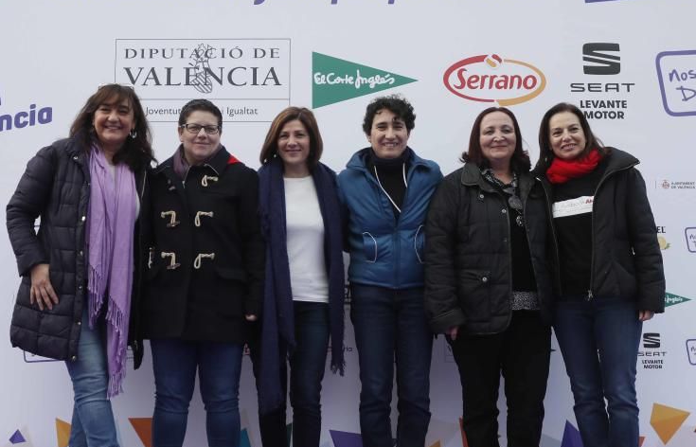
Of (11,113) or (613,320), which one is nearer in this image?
(613,320)

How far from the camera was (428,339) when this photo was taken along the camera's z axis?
2.84m

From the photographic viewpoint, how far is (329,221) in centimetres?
280

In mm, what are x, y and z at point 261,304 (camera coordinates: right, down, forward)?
(-311, 292, 2701)

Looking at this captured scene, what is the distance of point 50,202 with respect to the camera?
2.62 m

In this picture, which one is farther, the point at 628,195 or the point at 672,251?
the point at 672,251

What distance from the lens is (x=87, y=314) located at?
2.59 m

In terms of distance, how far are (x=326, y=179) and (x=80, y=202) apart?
2.94 feet

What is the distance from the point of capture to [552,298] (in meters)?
2.79

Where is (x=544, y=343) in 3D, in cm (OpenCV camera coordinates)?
(72, 44, 281)

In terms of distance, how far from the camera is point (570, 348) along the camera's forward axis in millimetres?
2817

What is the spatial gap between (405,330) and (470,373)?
0.28 metres

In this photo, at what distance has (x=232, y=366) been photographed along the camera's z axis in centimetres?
269

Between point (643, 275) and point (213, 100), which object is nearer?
point (643, 275)

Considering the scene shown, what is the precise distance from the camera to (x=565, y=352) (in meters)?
2.84

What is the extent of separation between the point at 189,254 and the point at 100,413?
2.10 ft

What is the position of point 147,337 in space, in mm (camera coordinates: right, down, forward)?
(-720, 409, 2662)

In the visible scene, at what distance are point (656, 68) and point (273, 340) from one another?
82.4 inches

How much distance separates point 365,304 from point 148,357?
1054mm

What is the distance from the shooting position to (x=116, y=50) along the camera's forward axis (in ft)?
10.9

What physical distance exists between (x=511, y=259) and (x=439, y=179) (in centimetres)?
42
